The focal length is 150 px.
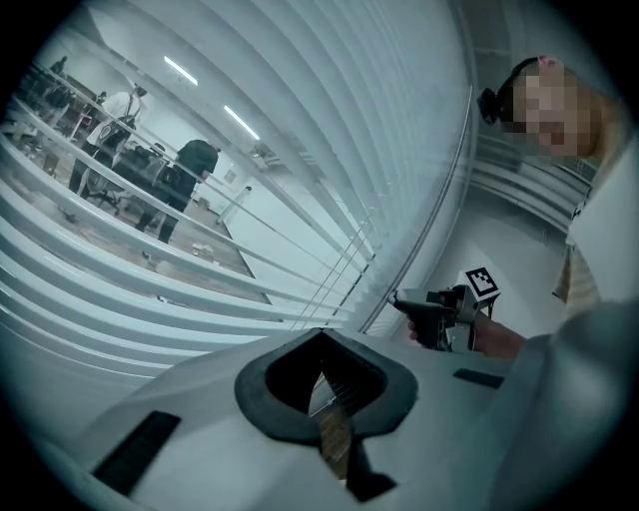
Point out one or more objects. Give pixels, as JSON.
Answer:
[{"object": "blinds", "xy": [301, 151]}]

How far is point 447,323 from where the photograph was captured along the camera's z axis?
19.2 cm

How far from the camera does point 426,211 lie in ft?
0.938

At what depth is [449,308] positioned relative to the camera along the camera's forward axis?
0.194 metres

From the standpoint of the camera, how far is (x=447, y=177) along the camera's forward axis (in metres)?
0.301

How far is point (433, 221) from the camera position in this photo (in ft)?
0.986

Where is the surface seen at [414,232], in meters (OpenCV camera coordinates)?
(0.196, -0.049, 0.279)

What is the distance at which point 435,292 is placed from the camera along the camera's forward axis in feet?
0.698

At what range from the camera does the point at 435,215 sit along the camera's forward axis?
0.297 meters

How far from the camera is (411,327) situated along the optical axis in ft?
0.784
